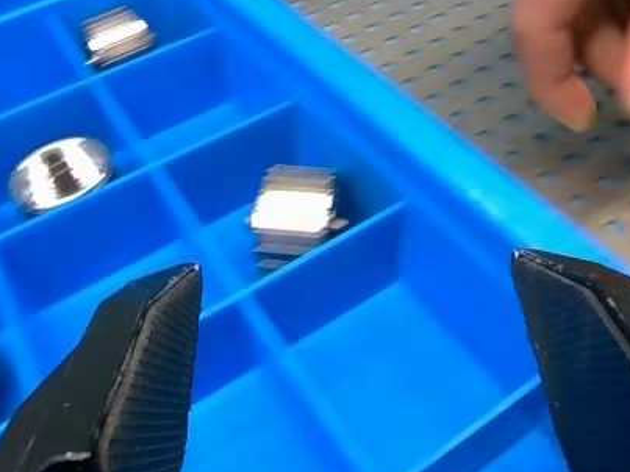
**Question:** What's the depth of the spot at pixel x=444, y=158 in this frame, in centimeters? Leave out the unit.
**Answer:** 16.2

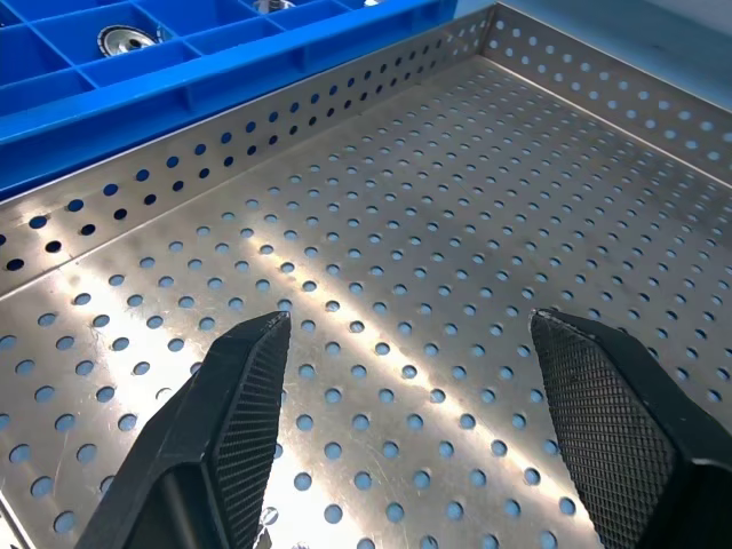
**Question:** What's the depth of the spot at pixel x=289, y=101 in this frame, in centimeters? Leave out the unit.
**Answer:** 26.2

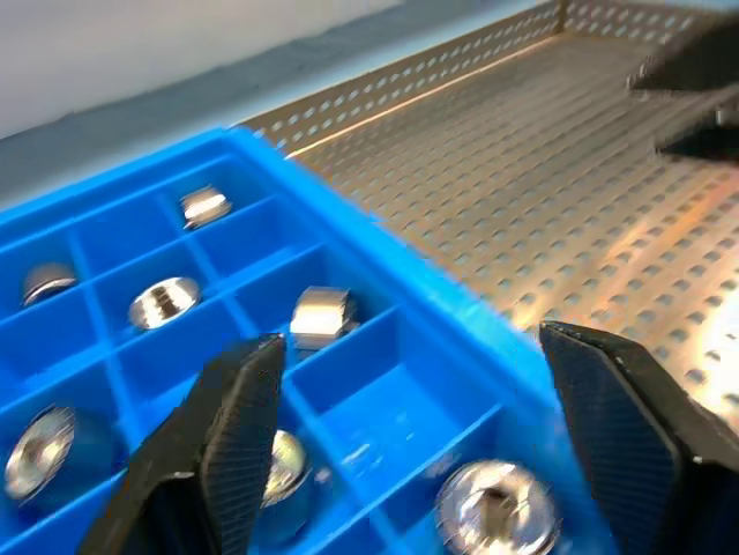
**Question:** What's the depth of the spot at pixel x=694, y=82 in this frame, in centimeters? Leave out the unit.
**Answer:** 18.2

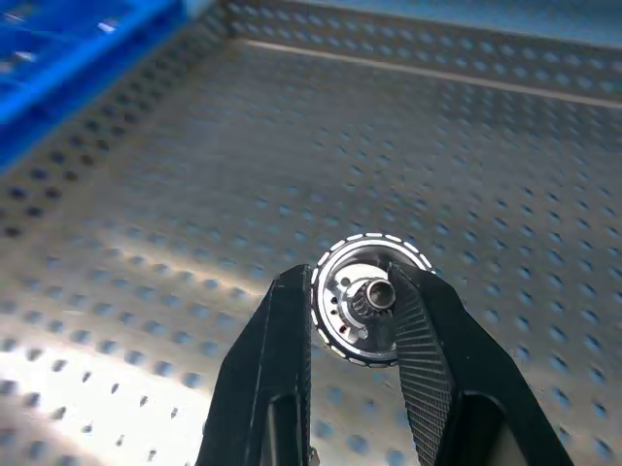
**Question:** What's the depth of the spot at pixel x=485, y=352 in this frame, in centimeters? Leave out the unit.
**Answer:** 6.4

